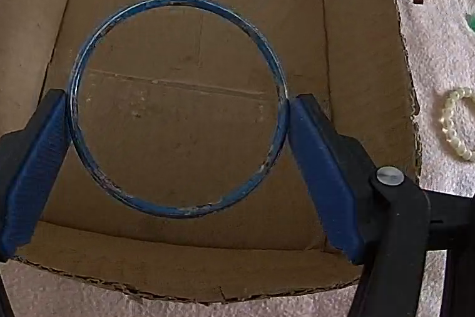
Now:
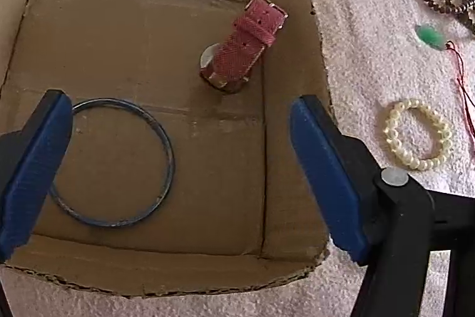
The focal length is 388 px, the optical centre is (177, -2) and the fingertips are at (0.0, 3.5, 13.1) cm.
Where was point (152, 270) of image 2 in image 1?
[211, 268]
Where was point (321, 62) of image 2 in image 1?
[400, 43]
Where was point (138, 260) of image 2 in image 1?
[197, 257]
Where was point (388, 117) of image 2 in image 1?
[443, 106]
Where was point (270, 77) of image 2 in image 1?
[338, 59]
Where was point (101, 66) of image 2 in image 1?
[160, 44]
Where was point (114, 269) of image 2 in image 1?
[170, 267]
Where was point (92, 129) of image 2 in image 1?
[152, 113]
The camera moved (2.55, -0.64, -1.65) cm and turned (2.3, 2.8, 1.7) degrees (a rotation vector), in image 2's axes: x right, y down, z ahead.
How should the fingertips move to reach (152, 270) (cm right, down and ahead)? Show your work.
In image 1: (211, 268)
Lens distortion: too large to triangulate
Depth by eye ≈ 13.4 cm
Right of the camera ≈ -1.1 cm
Down from the camera ≈ 11.5 cm
Offset = (right, down, depth) − fingertips = (-1.1, 11.5, 13.4) − (0.0, 3.5, 13.1) = (-1.1, 8.0, 0.3) cm
Would closing now pinch that exact spot? no
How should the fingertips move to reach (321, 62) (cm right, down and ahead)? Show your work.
In image 1: (400, 43)
Lens distortion: too large to triangulate
Depth by eye ≈ 17.8 cm
Right of the camera ≈ 7.0 cm
Down from the camera ≈ 3.1 cm
Offset = (right, down, depth) − fingertips = (7.0, 3.1, 17.8) − (0.0, 3.5, 13.1) = (7.0, -0.4, 4.7) cm
Would closing now pinch that exact spot? no
